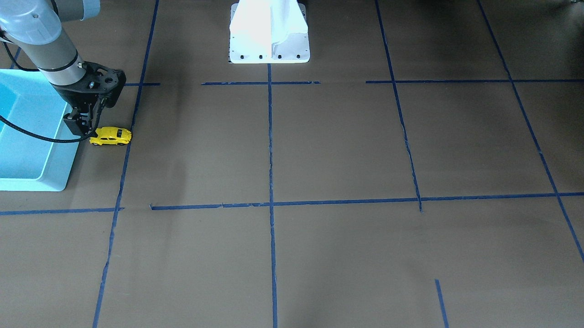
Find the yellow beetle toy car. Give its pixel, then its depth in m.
(108, 135), 0.852 m
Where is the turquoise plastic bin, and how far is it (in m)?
(29, 101), 0.921 m
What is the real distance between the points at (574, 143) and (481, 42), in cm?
44.4
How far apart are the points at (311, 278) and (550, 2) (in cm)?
139.3
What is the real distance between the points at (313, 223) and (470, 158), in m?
0.505
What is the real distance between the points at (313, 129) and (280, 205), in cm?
25.3
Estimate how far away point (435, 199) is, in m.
0.859
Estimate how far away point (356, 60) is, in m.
1.057
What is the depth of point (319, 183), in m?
0.864
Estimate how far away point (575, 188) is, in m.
0.890
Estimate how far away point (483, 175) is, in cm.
89.3
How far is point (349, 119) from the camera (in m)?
0.957
